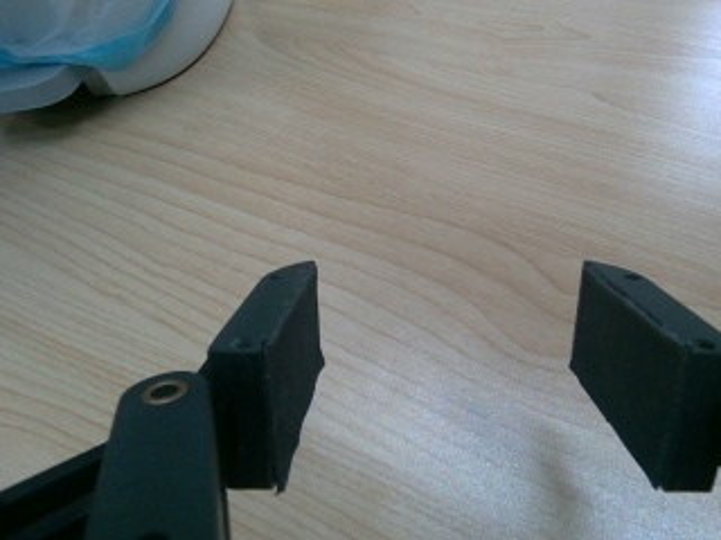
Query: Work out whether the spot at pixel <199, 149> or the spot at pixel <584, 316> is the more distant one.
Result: Probably the spot at pixel <199, 149>.
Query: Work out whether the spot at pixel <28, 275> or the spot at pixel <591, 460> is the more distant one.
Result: Probably the spot at pixel <28, 275>.
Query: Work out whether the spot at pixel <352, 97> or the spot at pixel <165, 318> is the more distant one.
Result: Probably the spot at pixel <352, 97>.
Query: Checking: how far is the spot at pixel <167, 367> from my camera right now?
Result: It's roughly 16.4 centimeters from the lens.
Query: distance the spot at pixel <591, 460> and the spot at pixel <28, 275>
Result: I get 21.1 centimeters.
